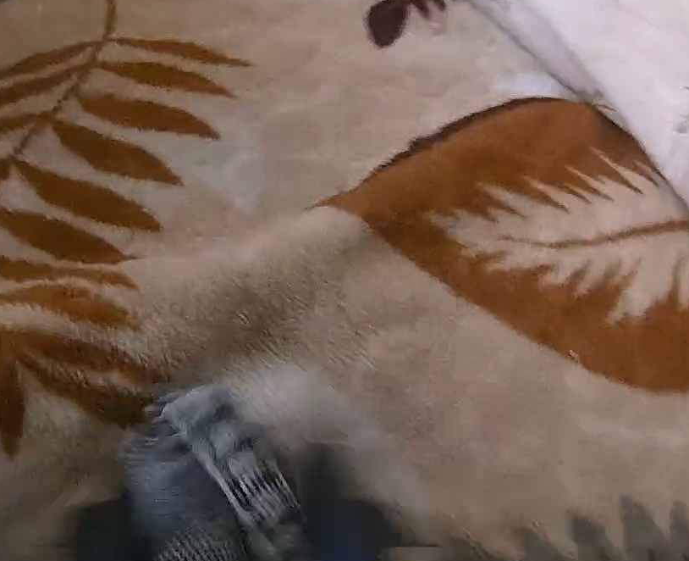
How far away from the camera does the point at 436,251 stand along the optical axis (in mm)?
136

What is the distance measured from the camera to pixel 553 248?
0.474ft

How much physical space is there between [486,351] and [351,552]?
62mm

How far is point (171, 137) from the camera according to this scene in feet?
0.457

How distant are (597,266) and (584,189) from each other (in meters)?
0.026

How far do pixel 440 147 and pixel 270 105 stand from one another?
2.04 inches

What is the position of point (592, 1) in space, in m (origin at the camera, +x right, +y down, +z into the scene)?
(0.086, -0.090, 0.138)

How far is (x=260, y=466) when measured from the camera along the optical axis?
103mm

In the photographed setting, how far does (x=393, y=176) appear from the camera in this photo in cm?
14.3

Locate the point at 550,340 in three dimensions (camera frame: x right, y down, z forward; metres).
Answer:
(0.057, 0.015, 0.133)

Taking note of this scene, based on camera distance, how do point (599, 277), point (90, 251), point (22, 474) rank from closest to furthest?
point (22, 474), point (90, 251), point (599, 277)

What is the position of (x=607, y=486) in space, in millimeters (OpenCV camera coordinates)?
(74, 51, 120)

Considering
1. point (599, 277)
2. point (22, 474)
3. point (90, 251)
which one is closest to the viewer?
point (22, 474)

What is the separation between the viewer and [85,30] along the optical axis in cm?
15.5

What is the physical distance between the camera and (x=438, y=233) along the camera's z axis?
0.139 meters

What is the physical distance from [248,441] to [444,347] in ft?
0.173

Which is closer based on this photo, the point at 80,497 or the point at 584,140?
the point at 80,497

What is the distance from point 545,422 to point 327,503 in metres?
0.061

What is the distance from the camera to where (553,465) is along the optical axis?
0.120 metres

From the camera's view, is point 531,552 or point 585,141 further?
point 585,141

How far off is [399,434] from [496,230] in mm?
63

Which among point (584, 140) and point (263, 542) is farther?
point (584, 140)

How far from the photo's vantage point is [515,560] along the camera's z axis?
0.357ft
